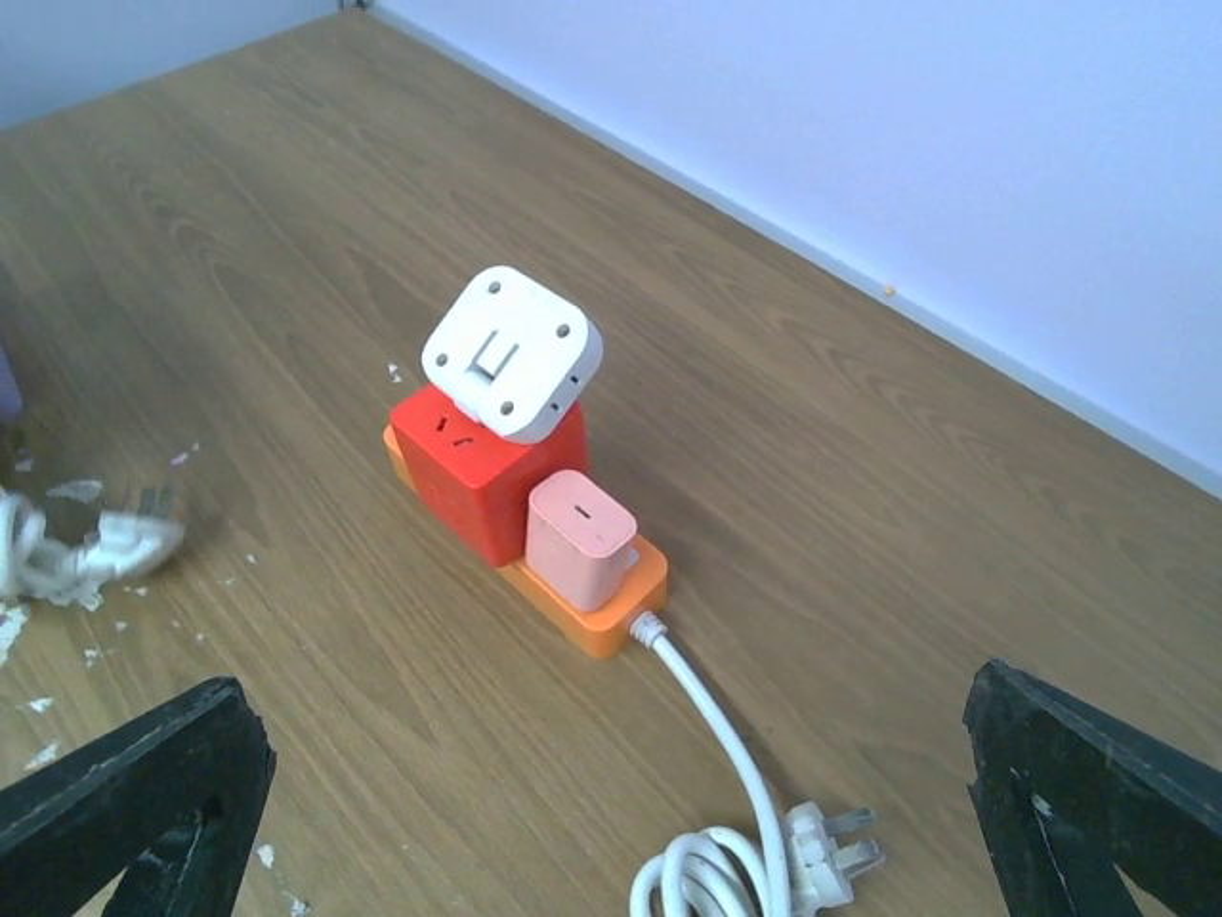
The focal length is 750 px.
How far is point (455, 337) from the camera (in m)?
0.300
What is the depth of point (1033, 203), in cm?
40.0
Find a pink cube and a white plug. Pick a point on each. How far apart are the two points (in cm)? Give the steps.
Pink cube: at (579, 533), depth ≈ 28.7 cm
White plug: at (516, 352), depth ≈ 28.6 cm
Offset across the image ≈ 7.3 cm
Depth offset = 28.7 - 28.6 = 0.1 cm
Total distance = √(offset across the image² + depth offset²) = √(7.3² + 0.1²) = 7.3 cm
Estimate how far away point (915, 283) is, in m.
0.492
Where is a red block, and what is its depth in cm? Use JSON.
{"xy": [472, 476], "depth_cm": 28.4}
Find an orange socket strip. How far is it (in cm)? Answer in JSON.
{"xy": [600, 631], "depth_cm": 31.3}
